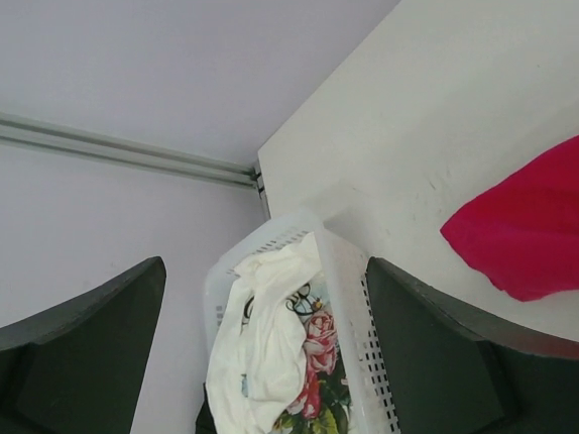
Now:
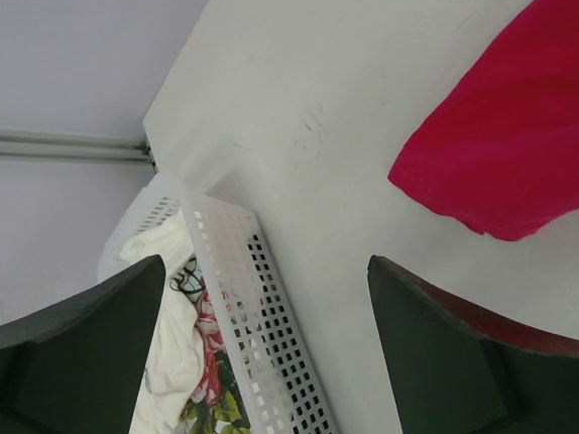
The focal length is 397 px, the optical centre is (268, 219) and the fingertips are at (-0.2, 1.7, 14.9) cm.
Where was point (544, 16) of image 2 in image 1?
out of view
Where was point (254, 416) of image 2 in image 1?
out of view
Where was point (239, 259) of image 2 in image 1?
[354, 293]
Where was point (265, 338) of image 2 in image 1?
[372, 368]
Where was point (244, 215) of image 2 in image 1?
[358, 253]
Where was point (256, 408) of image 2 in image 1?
[368, 429]
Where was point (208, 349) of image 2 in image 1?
[310, 368]
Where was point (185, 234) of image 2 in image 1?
[302, 261]
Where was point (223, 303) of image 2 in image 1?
[347, 330]
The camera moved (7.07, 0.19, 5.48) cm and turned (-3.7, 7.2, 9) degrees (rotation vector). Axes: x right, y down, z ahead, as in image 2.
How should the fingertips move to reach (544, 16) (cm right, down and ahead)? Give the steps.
In image 1: out of view, so can't triangulate
Depth by eye ≈ 20.9 cm
Right of the camera ≈ 14.7 cm
Down from the camera ≈ -10.8 cm
Offset = (right, down, depth) − fingertips = (14.7, -10.8, 20.9) − (-0.2, 1.7, 14.9) = (14.9, -12.5, 6.0) cm
Between the fingers? no
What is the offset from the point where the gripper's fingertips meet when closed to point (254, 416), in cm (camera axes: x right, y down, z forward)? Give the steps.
In image 1: out of view, so can't triangulate
Depth by eye ≈ 27.3 cm
Right of the camera ≈ -0.9 cm
Down from the camera ≈ 13.7 cm
Offset = (right, down, depth) − fingertips = (-0.9, 13.7, 27.3) − (-0.2, 1.7, 14.9) = (-0.7, 12.0, 12.4) cm
Between the fingers? no
